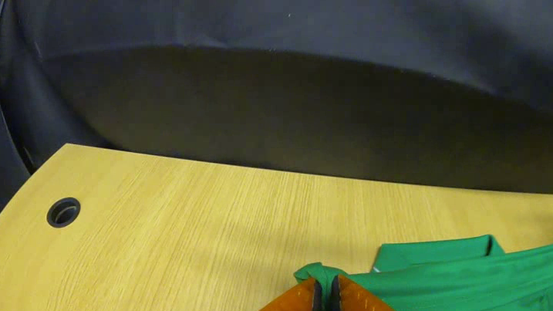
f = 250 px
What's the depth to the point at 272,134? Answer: Maybe 28.7 cm.
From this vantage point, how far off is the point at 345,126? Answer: Around 25.8 cm.
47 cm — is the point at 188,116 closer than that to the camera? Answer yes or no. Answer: Yes
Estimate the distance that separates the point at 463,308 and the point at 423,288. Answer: Looks like 4.8 cm.
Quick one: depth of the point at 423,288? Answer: Its depth is about 15.3 cm.
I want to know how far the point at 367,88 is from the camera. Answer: Roughly 22.0 cm from the viewpoint.
